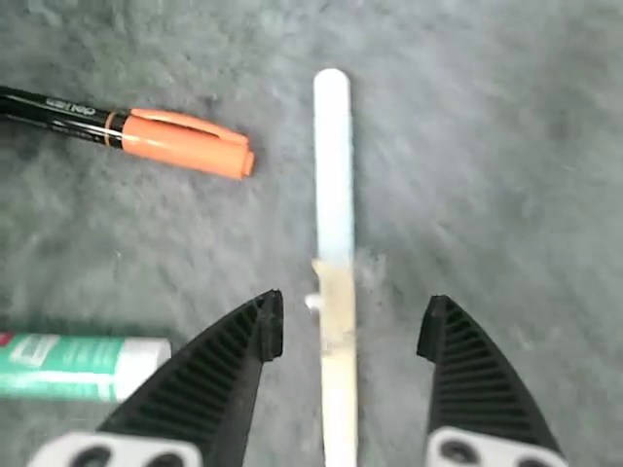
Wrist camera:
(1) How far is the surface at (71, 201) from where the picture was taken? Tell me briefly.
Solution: The camera sees the surface at (71, 201) at a depth of 15.4 cm.
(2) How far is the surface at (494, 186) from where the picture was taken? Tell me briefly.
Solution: The camera sees the surface at (494, 186) at a depth of 16.6 cm.
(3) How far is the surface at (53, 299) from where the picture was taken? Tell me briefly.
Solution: The camera sees the surface at (53, 299) at a depth of 15.5 cm.
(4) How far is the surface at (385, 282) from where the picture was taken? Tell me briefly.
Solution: The camera sees the surface at (385, 282) at a depth of 16.4 cm.
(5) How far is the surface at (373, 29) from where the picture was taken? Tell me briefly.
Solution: The camera sees the surface at (373, 29) at a depth of 16.0 cm.
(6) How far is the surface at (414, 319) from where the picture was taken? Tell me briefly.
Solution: The camera sees the surface at (414, 319) at a depth of 16.5 cm.
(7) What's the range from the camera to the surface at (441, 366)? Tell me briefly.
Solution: The estimated depth of the surface at (441, 366) from the camera is 9.8 cm.
